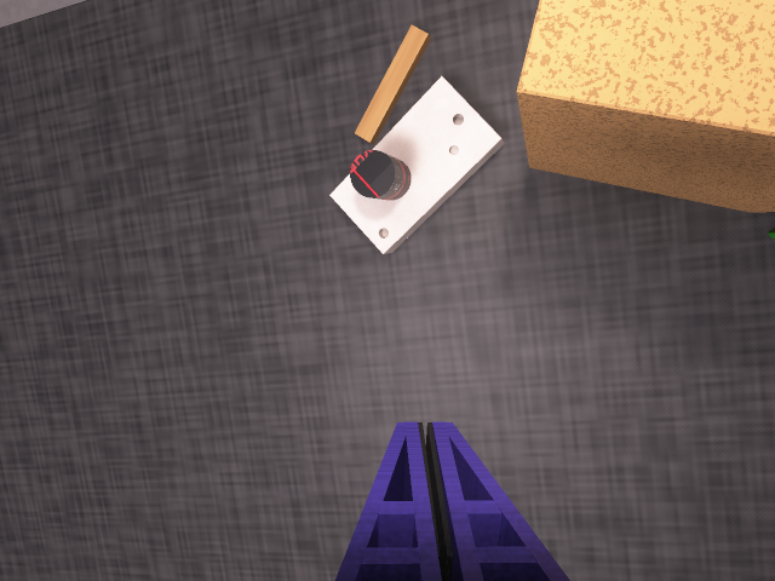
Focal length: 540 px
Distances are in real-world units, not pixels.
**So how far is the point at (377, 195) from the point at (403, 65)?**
4.3 inches

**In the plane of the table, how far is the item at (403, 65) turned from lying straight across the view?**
59 deg

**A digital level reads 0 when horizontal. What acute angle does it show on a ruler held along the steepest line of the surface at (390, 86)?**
1 deg

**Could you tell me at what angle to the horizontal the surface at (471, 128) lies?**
0 deg

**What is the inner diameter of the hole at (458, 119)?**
0.3 inches

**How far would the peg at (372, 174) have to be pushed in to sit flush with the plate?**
1.8 inches

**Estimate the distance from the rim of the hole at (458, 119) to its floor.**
0.4 inches

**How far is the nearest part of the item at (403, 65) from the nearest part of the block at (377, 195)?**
0.4 inches

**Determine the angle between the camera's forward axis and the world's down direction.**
17 deg

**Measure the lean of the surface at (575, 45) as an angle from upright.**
90 deg

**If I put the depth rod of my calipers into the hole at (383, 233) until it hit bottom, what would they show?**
0.4 inches

